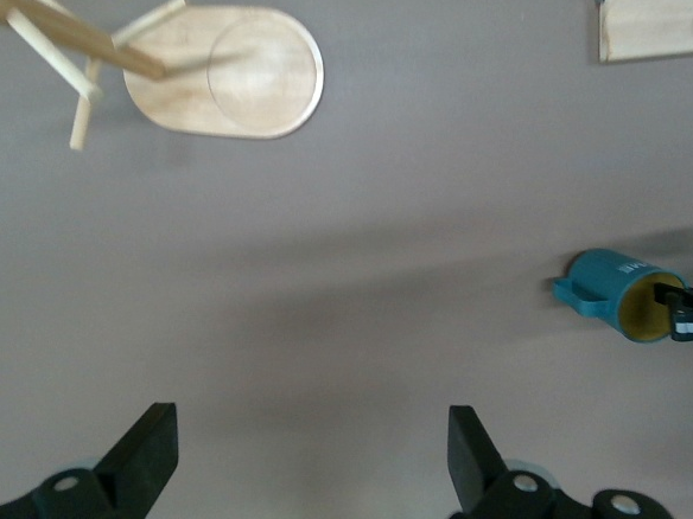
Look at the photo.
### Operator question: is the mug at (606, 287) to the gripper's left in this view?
No.

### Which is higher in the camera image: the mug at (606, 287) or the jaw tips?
The mug at (606, 287).

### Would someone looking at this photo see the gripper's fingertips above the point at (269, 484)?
Yes.

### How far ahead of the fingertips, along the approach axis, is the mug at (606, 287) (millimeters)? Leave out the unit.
311

